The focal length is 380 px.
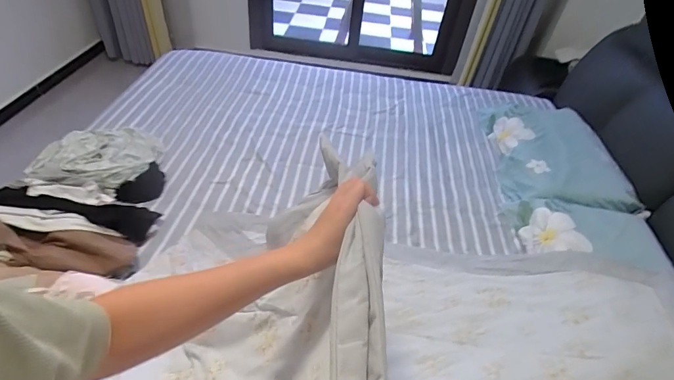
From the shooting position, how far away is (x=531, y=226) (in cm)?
121.8

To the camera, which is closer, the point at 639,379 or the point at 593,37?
the point at 639,379

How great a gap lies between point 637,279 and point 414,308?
593mm

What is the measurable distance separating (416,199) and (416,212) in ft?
0.197

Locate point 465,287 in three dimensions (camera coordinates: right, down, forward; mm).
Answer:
(342, 260, 1022)

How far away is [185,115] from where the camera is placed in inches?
64.14

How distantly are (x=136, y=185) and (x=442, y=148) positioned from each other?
3.812 ft

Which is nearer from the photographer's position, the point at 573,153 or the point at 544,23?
the point at 573,153

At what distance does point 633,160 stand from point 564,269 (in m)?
0.657

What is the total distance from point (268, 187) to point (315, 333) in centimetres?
88.1

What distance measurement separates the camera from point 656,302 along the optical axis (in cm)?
95.4

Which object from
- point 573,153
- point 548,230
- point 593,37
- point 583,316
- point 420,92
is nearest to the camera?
point 583,316

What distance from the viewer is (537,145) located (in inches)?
57.49

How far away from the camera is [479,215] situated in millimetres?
1320

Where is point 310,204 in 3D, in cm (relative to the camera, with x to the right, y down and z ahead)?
(-4.4, 2.4, 64.2)

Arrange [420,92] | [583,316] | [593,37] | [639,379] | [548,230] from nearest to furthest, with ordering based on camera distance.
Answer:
1. [639,379]
2. [583,316]
3. [548,230]
4. [420,92]
5. [593,37]

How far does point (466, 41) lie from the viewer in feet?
8.721

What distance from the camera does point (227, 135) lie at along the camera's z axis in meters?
1.508

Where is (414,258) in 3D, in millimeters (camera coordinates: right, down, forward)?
(222, 196, 1095)

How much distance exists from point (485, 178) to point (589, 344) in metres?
0.744

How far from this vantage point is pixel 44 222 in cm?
101.5

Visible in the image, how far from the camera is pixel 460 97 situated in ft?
6.237

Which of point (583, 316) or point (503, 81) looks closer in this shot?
point (583, 316)
